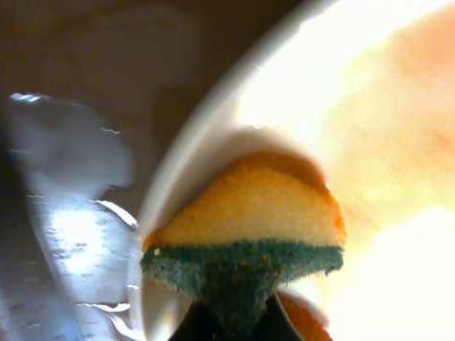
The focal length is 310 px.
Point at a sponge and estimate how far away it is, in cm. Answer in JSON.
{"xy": [256, 236], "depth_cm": 7.0}
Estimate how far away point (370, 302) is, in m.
0.099
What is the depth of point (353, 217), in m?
0.086
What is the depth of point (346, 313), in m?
0.102
